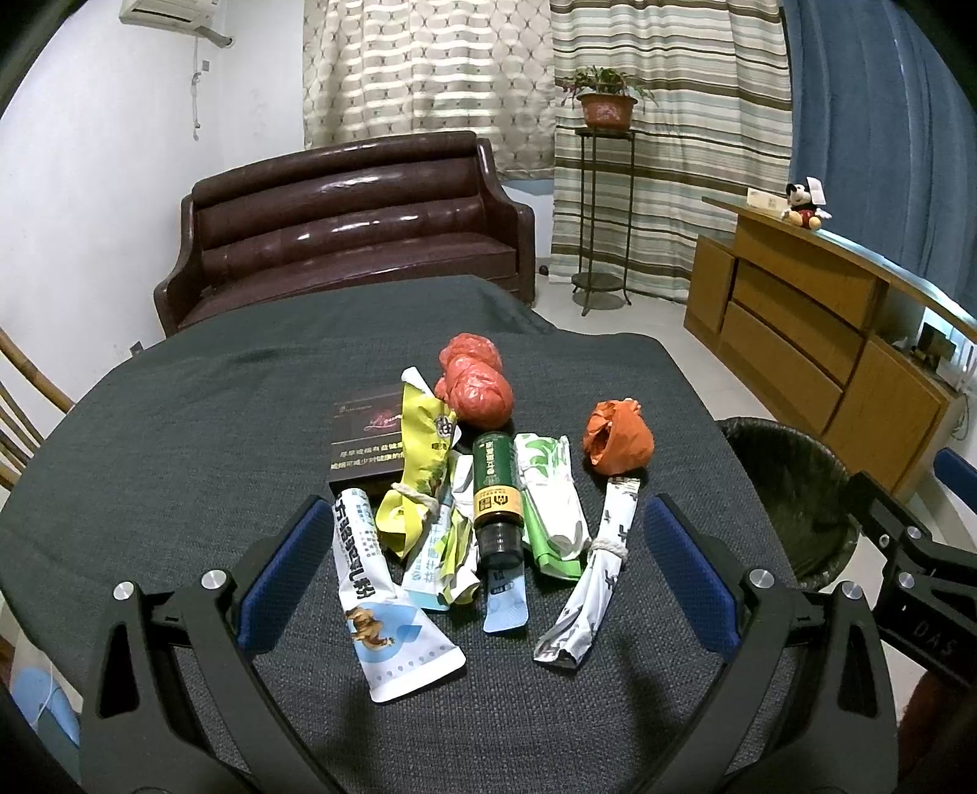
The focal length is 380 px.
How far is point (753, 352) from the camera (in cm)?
116.5
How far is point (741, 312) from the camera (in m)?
1.199
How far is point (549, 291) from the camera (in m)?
2.106
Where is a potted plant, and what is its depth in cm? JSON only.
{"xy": [605, 92], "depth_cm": 123.9}
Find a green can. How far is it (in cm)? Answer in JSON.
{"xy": [496, 495], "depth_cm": 15.2}
